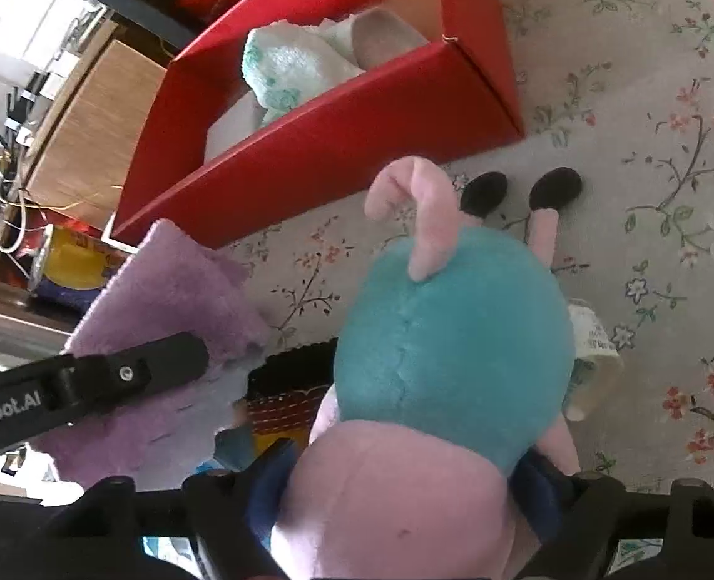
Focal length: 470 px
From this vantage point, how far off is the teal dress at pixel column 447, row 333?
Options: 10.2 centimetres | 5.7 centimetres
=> 10.2 centimetres
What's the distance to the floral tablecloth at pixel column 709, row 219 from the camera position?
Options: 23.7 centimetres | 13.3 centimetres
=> 13.3 centimetres
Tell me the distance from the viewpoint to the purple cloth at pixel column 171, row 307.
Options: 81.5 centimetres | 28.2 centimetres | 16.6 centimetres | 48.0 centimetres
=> 16.6 centimetres
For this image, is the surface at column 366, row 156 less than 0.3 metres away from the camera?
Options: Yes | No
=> Yes
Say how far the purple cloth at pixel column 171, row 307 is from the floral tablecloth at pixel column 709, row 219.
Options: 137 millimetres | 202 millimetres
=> 202 millimetres
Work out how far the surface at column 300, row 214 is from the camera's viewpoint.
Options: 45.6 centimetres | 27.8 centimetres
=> 27.8 centimetres
